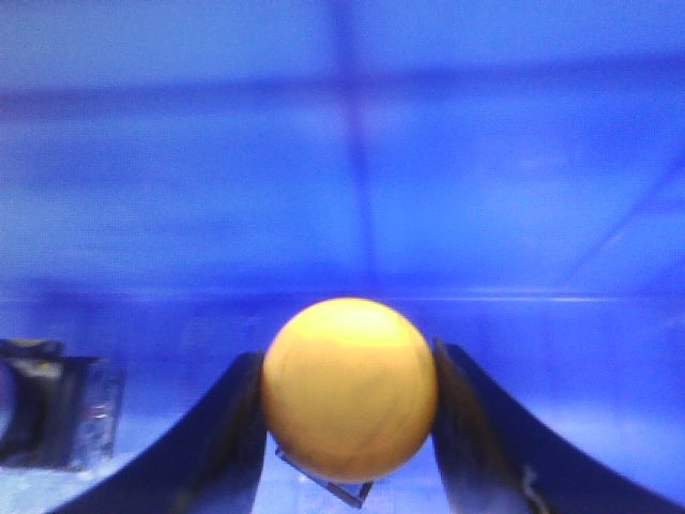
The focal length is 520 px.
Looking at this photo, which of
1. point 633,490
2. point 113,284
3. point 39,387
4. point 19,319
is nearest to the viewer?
point 633,490

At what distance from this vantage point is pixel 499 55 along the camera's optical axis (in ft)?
0.239

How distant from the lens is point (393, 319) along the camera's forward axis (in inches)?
4.40

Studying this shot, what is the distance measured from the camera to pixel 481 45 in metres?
0.071

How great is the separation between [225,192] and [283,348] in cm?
3.5

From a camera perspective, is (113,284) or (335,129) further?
(113,284)

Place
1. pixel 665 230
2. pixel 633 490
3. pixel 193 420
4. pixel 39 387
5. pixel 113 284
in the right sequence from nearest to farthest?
1. pixel 633 490
2. pixel 193 420
3. pixel 665 230
4. pixel 39 387
5. pixel 113 284

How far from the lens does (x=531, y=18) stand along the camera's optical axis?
0.067 metres

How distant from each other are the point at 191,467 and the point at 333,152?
56mm

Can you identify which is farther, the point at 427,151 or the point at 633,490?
the point at 427,151

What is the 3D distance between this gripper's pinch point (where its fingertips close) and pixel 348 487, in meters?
0.062

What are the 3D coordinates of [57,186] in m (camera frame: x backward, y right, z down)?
(-0.111, -0.061, -0.012)

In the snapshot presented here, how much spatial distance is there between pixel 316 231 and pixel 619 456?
0.121 m

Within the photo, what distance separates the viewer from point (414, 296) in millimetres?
183

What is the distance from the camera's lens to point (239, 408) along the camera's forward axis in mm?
89

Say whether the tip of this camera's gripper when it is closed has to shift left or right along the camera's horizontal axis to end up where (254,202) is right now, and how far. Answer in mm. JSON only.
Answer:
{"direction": "left", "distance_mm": 21}

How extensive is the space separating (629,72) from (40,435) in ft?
0.565

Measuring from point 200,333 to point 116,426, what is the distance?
4.2 centimetres

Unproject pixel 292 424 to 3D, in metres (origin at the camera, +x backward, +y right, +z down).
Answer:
(-0.102, -0.010, 0.034)

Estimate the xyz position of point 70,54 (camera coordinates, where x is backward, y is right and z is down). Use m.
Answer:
(-0.073, -0.038, -0.027)

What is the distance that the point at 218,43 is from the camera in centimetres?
7.1

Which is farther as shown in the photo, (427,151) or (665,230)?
(665,230)

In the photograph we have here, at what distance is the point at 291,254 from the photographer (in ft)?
0.484

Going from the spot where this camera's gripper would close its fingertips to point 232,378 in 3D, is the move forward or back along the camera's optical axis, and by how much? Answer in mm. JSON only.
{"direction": "back", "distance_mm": 18}

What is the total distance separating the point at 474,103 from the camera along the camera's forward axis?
0.083m

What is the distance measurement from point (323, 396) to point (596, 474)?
4.9 centimetres

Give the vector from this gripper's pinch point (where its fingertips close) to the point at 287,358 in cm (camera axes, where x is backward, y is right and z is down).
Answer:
(1.2, -1.3, -0.9)
